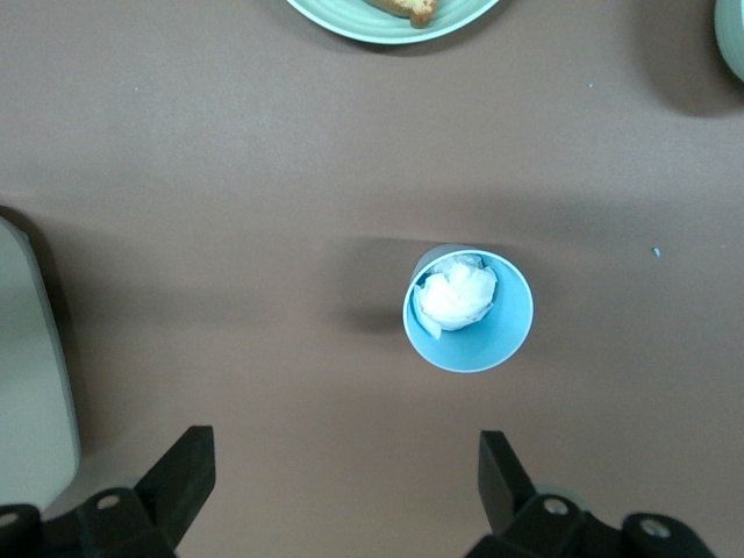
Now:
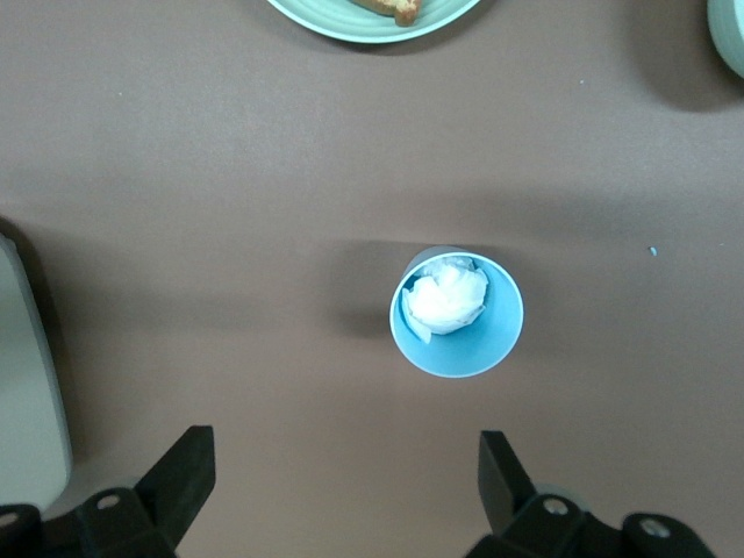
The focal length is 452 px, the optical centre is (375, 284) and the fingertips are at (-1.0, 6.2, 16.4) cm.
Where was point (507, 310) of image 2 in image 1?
[516, 308]
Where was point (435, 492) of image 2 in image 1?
[439, 488]
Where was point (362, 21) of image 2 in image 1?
[377, 22]
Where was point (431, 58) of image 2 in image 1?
[445, 60]
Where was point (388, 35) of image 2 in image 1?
[403, 36]
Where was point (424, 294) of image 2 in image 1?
[435, 291]
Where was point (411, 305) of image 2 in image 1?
[423, 302]
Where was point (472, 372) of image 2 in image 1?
[481, 367]
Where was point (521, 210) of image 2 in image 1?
[529, 210]
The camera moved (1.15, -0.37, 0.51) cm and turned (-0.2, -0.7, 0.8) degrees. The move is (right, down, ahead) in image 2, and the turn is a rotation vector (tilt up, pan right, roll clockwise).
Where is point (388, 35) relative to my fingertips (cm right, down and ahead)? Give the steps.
In image 1: (403, 36)
Lens distortion: small
Corrected for the turn = (403, 36) rotated by (0.2, 0.7, -0.8) degrees = (405, 33)
Shift in x = 405 − 388 = 17 px
Pixels from centre = 405 − 375 = 30 px
Depth = (focal length × move right − pixels from centre × move ahead) / shift = (452 × 1.15 − 30 × 0.51) / 17 = (519.8 − 15.3) / 17 = 504.5 / 17 = 29.7 cm
Right of the camera = (x − centre x) × depth / focal length = (388 − 375) × 29.7 / 452 = 0.9 cm
Down from the camera = (y − centre y) × depth / focal length = (35 − 284) × 29.7 / 452 = -16.4 cm
From the fingertips = (right, down, depth) − fingertips = (0.9, -16.4, 29.7) − (-1.0, 6.2, 16.4) = (1.9, -22.6, 13.3) cm
Between the fingers? no
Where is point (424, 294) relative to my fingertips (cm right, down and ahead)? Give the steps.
In image 1: (435, 291)
Lens distortion: small
Corrected for the turn = (435, 291) rotated by (0.2, 0.7, -0.8) degrees = (441, 289)
Shift in x = 441 − 424 = 17 px
Pixels from centre = 441 − 375 = 66 px
Depth = (focal length × move right − pixels from centre × move ahead) / shift = (452 × 1.15 − 66 × 0.51) / 17 = (519.8 − 33.66) / 17 = 486.14 / 17 = 28.6 cm
Right of the camera = (x − centre x) × depth / focal length = (424 − 375) × 28.6 / 452 = 3.1 cm
Down from the camera = (y − centre y) × depth / focal length = (294 − 284) × 28.6 / 452 = 0.6 cm
From the fingertips = (right, down, depth) − fingertips = (3.1, 0.6, 28.6) − (-1.0, 6.2, 16.4) = (4.1, -5.6, 12.2) cm
Between the fingers? no
